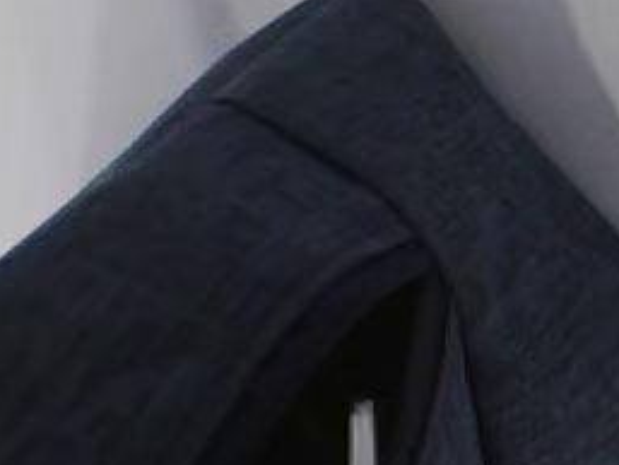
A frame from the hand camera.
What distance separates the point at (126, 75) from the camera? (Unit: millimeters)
Roughly 347 mm.

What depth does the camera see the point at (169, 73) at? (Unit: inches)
It's about 13.2 in away.

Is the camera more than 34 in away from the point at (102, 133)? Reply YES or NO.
NO

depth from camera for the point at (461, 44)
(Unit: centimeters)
26.9 cm from the camera.

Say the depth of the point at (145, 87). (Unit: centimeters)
Depth: 34.3 cm.

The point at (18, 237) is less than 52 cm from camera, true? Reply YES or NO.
YES

